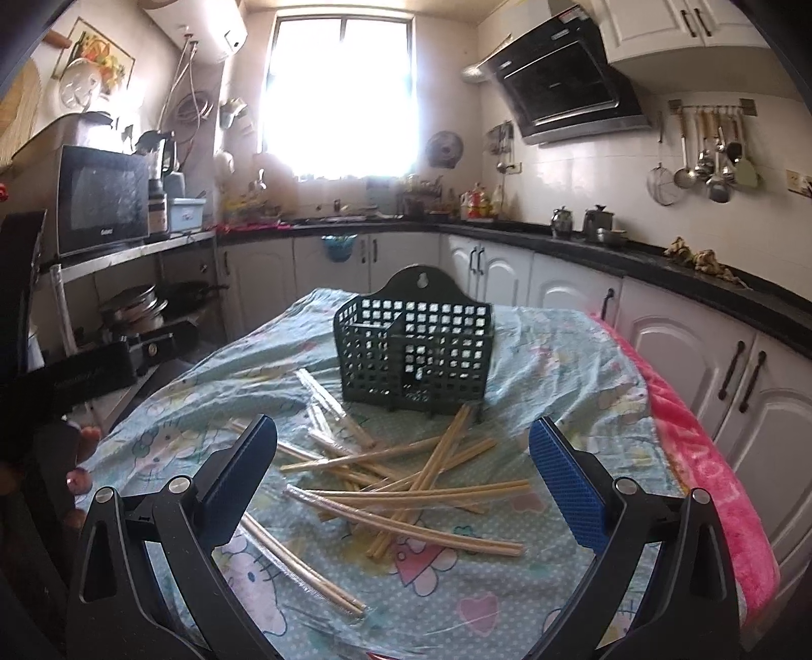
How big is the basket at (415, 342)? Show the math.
Real span ≈ 17.3 cm
Opposite edges: (334, 330), (492, 346)
Span in the image = √((492 − 334)² + (346 − 330)²) = 159 px
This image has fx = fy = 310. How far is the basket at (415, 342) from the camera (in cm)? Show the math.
Depth = focal length × real span / span in the image = 310 × 17.3 / 159 = 33.7 cm
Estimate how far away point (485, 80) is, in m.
1.774
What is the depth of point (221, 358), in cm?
48.0
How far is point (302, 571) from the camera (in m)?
0.161
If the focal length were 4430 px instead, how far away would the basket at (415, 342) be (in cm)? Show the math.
Depth = focal length × real span / span in the image = 4430 × 17.3 / 159 = 482.0 cm
